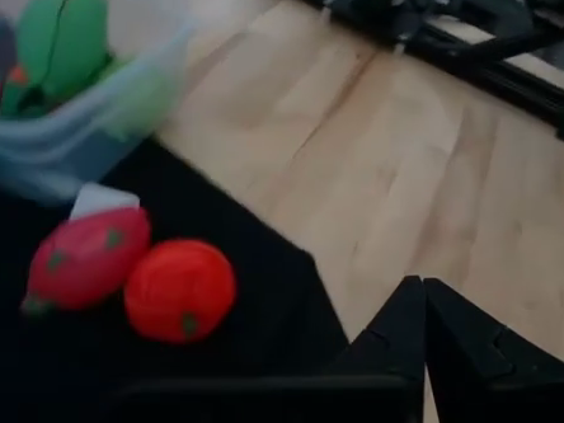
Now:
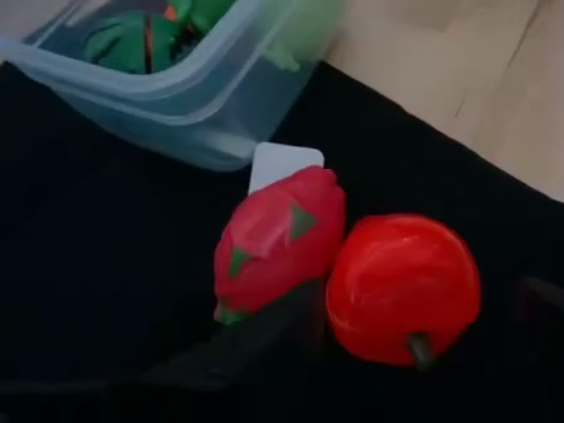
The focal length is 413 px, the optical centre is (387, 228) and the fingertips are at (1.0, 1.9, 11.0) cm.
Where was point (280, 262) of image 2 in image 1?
[90, 266]
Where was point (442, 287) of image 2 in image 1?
[207, 286]
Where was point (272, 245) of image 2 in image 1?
[86, 254]
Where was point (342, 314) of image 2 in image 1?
[135, 299]
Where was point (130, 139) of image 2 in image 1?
out of view
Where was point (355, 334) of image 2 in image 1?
[142, 313]
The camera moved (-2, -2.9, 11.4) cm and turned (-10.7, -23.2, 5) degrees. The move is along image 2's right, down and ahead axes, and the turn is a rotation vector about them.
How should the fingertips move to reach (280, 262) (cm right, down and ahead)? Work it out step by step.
Match in image 1: (90, 266)
Lens distortion: small
Without the rotation = (90, 266) rotated by (10.7, 23.2, -5) degrees = (296, 203)
Parallax in y = 203 - 262 = -59 px
Pixels from centre = 203 - 228 = -25 px
Depth = (focal length * move down - pixels from centre * move ahead) / parallax = (413 * (-2.9) - (-25) * 11.4) / (-59) = (-1197.7 - (-285)) / (-59) = -912.7 / (-59) = 15.5 cm
Right of the camera = (x - centre x) * depth / focal length = (280 - 387) * 15.5 / 413 = -4.0 cm
Down from the camera = (y - centre y) * depth / focal length = (262 - 228) * 15.5 / 413 = 1.3 cm
From the fingertips = (right, down, depth) - fingertips = (-4.0, 1.3, 15.5) - (1.0, 1.9, 11.0) = (-5.0, -0.6, 4.5) cm
Is that point where the fingertips would close? no
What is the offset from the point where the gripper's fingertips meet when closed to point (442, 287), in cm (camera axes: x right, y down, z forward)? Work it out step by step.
Match in image 1: (207, 286)
Lens distortion: small
Without the rotation = (207, 286) rotated by (10.7, 23.2, -5) degrees = (387, 213)
Parallax in y = 213 - 287 = -74 px
Pixels from centre = 213 - 228 = -15 px
Depth = (focal length * move down - pixels from centre * move ahead) / parallax = (413 * (-2.9) - (-15) * 11.4) / (-74) = (-1197.7 - (-171)) / (-74) = -1026.7 / (-74) = 13.9 cm
Right of the camera = (x - centre x) * depth / focal length = (442 - 387) * 13.9 / 413 = 1.9 cm
Down from the camera = (y - centre y) * depth / focal length = (287 - 228) * 13.9 / 413 = 2.0 cm
From the fingertips = (right, down, depth) - fingertips = (1.9, 2.0, 13.9) - (1.0, 1.9, 11.0) = (0.9, 0.1, 2.9) cm
Is that point where the fingertips would close? no
